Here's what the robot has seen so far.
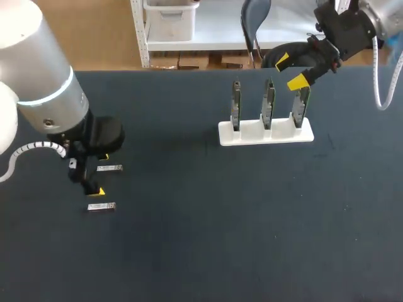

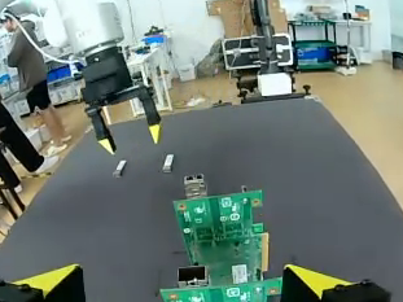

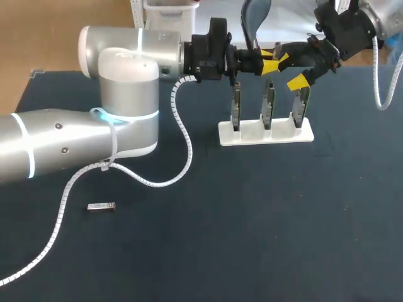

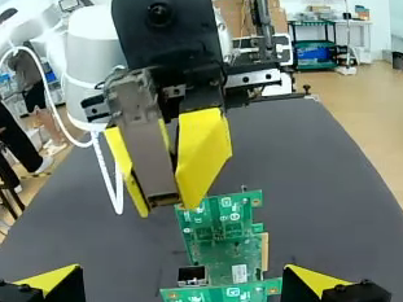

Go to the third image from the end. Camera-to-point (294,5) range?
332 cm
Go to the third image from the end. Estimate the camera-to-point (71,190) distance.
52 cm
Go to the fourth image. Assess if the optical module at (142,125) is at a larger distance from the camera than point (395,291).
no
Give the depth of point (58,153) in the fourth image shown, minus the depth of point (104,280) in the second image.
233 cm
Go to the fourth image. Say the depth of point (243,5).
308 cm
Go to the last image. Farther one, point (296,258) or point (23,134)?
point (23,134)
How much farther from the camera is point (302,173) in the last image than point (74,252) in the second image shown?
7 cm
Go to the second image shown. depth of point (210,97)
287 cm
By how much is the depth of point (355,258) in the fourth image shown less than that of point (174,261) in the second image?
6 cm
